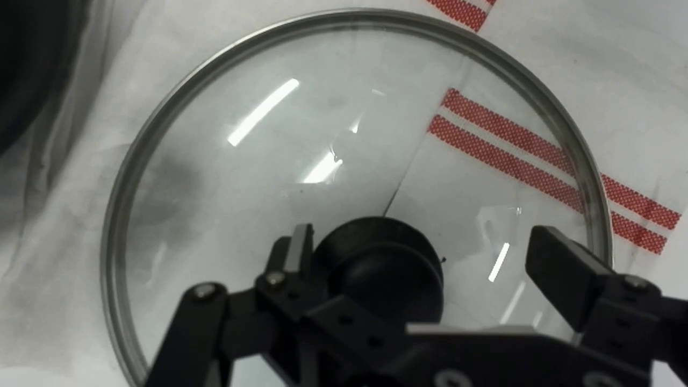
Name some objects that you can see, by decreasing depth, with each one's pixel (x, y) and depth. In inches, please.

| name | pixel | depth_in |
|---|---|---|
| white red striped towel | [599, 64] | 8.1 |
| glass pot lid | [328, 120] | 7.9 |
| white red striped towel | [50, 302] | 7.8 |
| black pot | [39, 39] | 6.2 |

